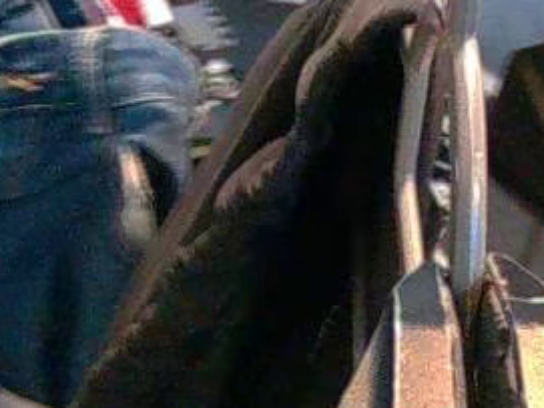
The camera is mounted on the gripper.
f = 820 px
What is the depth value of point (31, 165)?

Approximately 40.9 centimeters

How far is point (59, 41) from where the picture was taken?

Approximately 39.5 centimeters

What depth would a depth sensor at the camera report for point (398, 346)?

Approximately 7.9 centimeters

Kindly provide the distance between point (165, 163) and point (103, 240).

Approximately 4.7 centimeters

